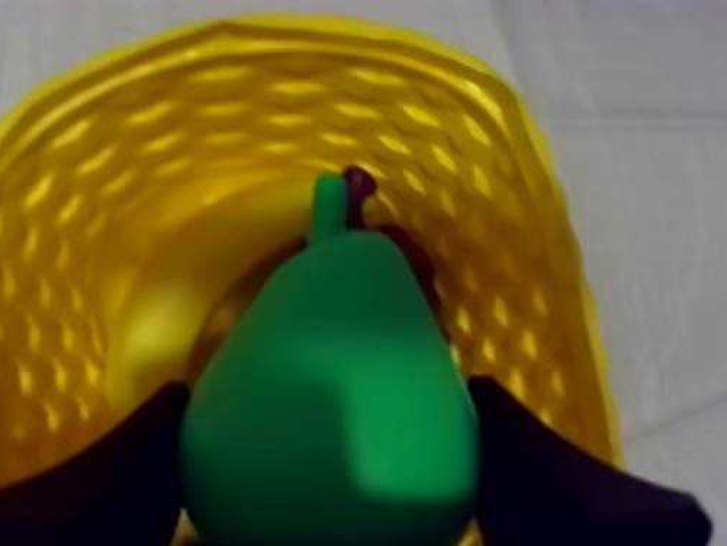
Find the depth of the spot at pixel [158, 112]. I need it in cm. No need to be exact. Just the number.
17
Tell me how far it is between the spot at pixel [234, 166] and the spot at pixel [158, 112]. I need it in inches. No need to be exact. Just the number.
2
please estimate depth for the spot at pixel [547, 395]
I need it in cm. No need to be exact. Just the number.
19
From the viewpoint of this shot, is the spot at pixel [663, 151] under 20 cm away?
no
